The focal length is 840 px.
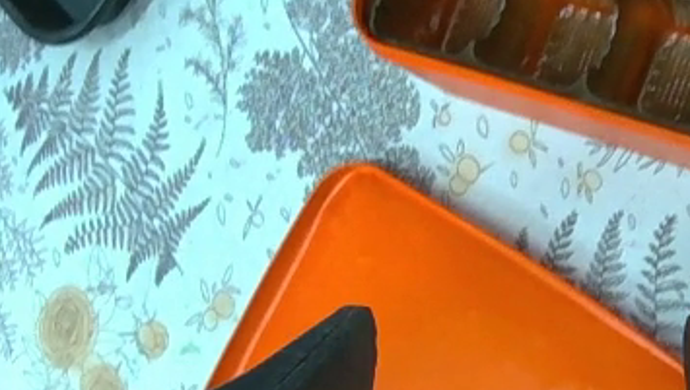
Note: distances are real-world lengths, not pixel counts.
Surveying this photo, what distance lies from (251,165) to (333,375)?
281mm

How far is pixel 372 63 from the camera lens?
0.368 m

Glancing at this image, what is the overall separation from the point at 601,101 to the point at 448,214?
90 millimetres

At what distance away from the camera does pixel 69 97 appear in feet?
1.543

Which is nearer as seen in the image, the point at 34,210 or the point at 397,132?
the point at 397,132

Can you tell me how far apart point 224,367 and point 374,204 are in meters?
0.099

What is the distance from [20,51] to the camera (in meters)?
0.497

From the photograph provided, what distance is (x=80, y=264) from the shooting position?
45.0cm

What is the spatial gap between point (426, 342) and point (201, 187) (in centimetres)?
14.0

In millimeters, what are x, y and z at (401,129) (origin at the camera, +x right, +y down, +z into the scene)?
(25, -27, 355)

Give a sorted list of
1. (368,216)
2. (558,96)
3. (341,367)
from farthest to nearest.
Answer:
(368,216), (558,96), (341,367)

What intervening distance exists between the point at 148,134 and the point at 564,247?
0.724 feet

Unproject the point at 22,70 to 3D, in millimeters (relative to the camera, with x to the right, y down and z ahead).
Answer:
(-165, -65, 493)

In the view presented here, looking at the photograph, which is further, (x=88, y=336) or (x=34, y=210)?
(x=34, y=210)

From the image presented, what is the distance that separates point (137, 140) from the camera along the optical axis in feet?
1.442

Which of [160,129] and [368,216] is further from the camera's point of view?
[160,129]

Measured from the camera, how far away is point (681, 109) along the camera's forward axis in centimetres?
28.3

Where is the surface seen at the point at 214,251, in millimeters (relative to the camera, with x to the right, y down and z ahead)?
(-56, 26, 403)

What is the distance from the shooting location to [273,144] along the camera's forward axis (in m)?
0.392

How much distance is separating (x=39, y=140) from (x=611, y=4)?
0.312 m

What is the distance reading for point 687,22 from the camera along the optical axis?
0.281 metres

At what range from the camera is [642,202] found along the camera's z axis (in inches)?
11.51

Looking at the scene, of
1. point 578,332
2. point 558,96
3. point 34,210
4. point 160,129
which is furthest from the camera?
point 34,210
